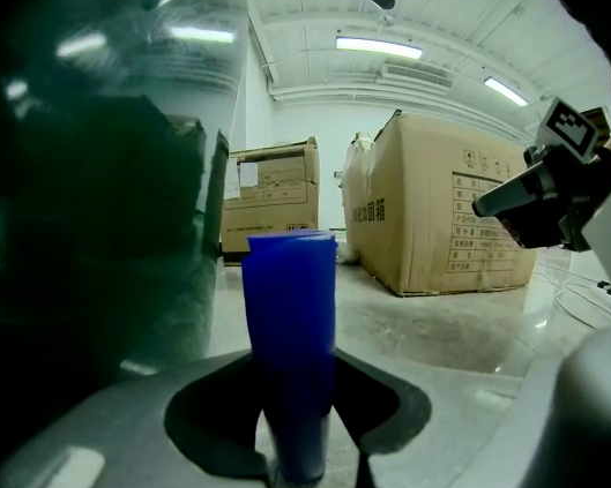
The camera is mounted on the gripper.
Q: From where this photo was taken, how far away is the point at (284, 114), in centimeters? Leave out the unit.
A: 272.6
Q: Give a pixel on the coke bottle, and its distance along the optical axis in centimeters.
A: coke bottle not found
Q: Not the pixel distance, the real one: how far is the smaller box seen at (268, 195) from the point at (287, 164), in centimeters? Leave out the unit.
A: 14.5
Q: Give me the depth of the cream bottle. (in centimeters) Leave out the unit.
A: no cream bottle in view
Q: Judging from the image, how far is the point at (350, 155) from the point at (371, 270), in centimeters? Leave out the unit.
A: 58.6
